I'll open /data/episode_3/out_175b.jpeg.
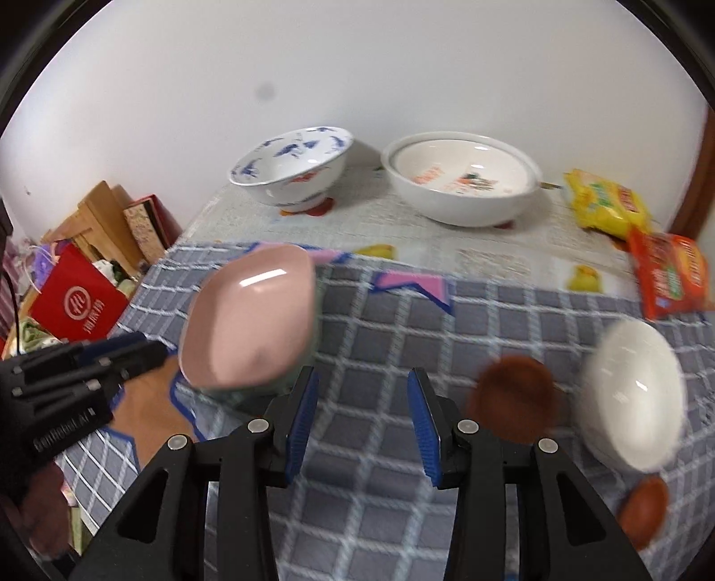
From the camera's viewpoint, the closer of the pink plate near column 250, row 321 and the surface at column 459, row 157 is the pink plate near column 250, row 321.
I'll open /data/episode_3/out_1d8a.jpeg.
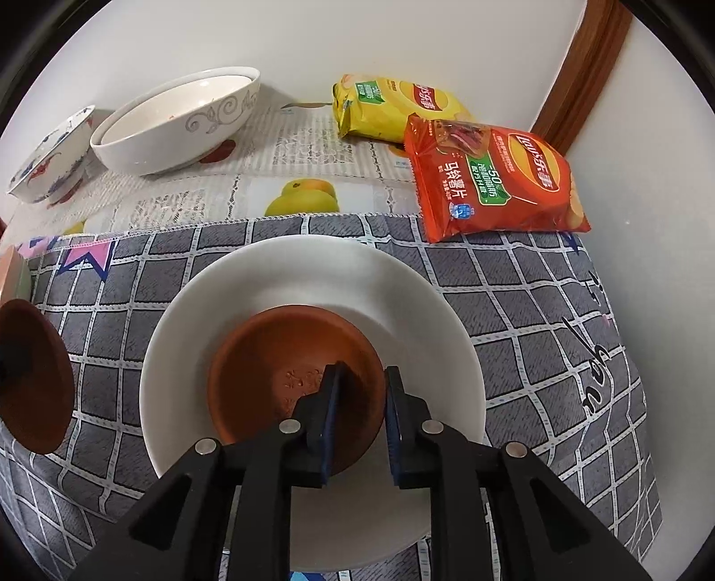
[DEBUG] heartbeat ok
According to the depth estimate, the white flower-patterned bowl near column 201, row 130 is 16.3 centimetres from the camera.
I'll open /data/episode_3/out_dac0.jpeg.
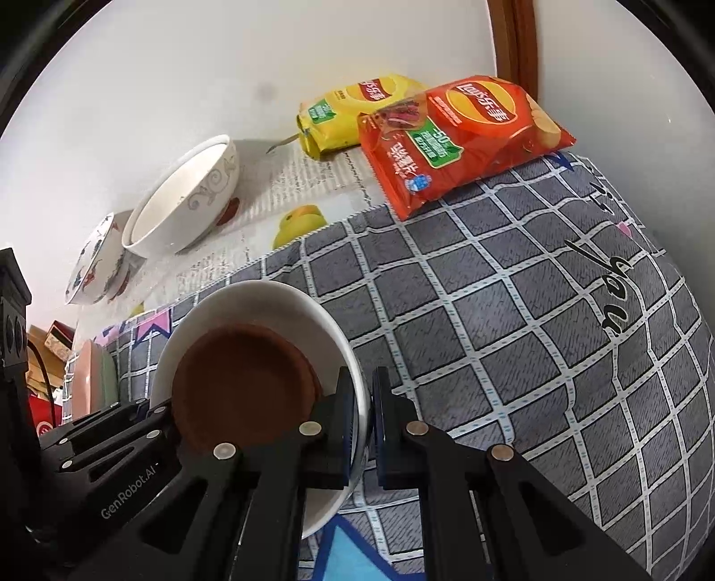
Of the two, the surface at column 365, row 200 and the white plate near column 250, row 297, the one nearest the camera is the white plate near column 250, row 297.
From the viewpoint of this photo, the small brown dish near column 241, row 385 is 11.8 centimetres away.
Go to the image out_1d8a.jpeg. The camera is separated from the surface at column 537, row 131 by 33.9 centimetres.
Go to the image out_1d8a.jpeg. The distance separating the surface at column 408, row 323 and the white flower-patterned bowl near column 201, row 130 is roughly 21.9 centimetres.
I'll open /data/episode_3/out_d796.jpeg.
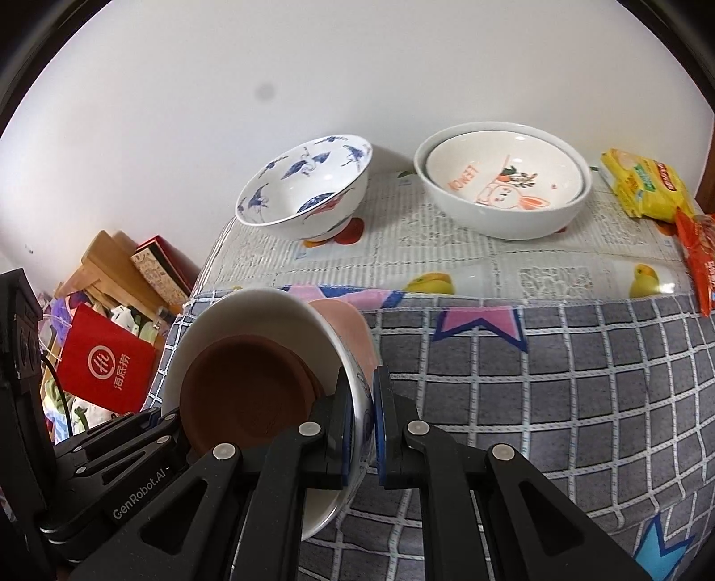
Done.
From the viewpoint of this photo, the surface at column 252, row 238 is 39.5 centimetres away.
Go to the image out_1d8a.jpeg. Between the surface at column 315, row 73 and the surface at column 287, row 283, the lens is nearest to the surface at column 287, row 283.
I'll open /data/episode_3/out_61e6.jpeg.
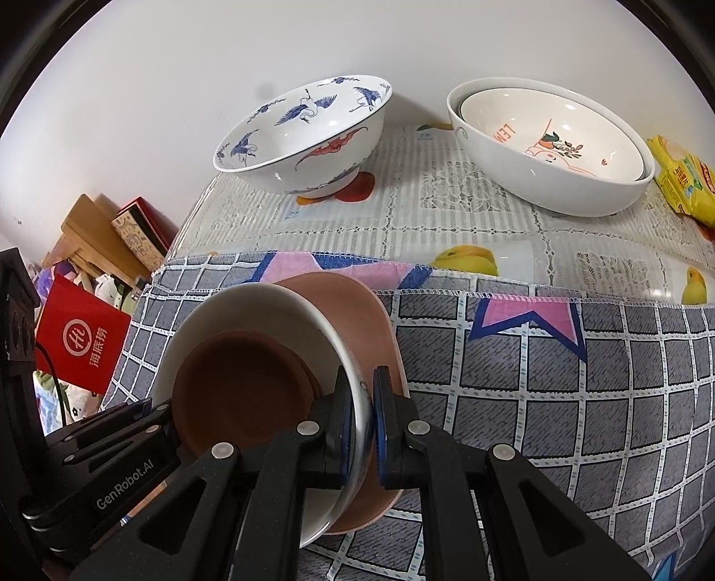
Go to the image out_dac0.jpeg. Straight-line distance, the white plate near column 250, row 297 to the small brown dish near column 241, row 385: 4.3 centimetres.
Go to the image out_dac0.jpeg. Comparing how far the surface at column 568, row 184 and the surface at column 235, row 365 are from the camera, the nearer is the surface at column 235, row 365.
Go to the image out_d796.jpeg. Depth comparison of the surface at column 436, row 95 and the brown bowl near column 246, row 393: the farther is the surface at column 436, row 95.
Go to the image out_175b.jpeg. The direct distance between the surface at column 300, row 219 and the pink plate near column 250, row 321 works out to 17.1 centimetres.
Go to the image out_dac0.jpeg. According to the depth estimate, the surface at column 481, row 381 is 13.9 centimetres from the camera.
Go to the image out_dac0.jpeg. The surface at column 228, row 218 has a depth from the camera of 29.2 centimetres.
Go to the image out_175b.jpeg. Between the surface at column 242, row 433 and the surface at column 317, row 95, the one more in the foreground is the surface at column 242, row 433.
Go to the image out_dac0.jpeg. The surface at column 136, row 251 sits 23.9 centimetres from the camera.
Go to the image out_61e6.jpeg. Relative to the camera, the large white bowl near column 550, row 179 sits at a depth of 13.2 centimetres.
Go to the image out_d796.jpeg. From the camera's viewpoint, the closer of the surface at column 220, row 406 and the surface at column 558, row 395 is the surface at column 220, row 406.
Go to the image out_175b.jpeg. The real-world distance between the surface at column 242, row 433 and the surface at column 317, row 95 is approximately 45.9 centimetres.
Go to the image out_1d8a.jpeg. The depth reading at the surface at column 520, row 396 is 14.2 centimetres.
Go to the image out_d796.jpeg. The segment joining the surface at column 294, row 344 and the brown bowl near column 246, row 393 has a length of 3.5 centimetres.
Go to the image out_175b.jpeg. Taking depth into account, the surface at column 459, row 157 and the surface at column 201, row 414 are 45.4 centimetres apart.
